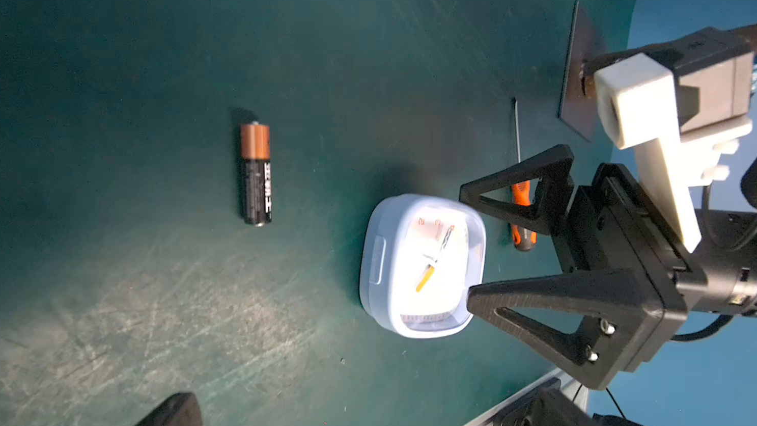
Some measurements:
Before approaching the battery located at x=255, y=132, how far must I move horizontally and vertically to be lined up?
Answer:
58 millimetres to the left, 38 millimetres up
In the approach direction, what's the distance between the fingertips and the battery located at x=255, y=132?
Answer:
107 millimetres
